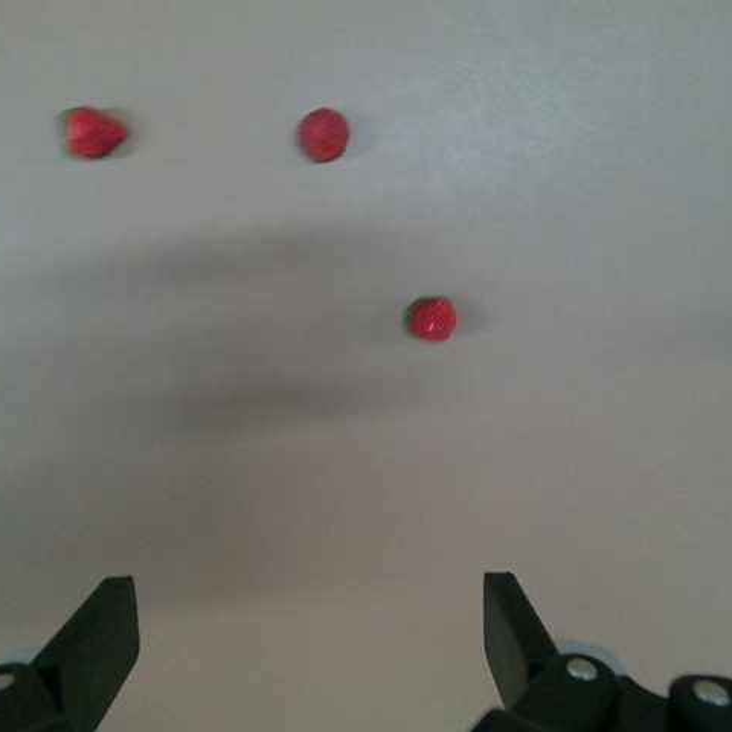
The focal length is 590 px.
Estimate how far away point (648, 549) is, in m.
0.472
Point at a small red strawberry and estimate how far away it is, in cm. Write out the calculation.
Position in the image: (93, 133)
Edge pixels: (64, 132), (127, 132)
Apparent size = 127 - 64 = 63 px
Real size: about 3.7 cm
Distance from the camera = focal length * real size / apparent size = 590 * 3.7 / 63 = 34.7 cm
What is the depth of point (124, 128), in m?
0.385
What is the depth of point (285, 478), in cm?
46.2
